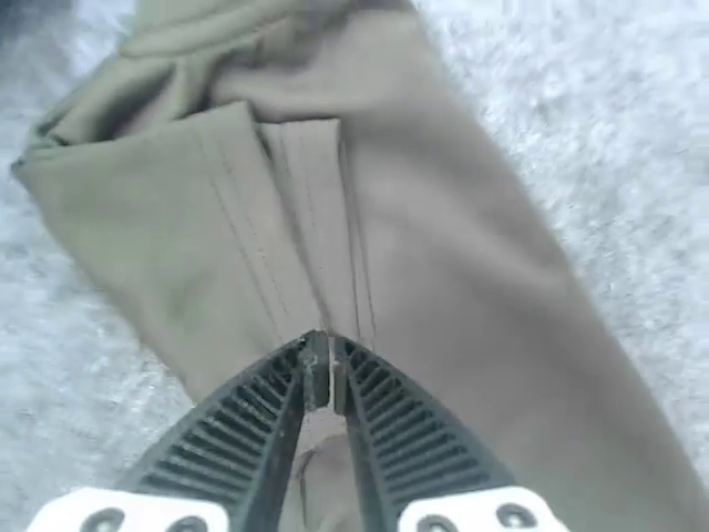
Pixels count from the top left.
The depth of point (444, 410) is 0.097 meters.
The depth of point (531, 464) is 0.181 meters.
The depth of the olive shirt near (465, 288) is 0.167 meters.
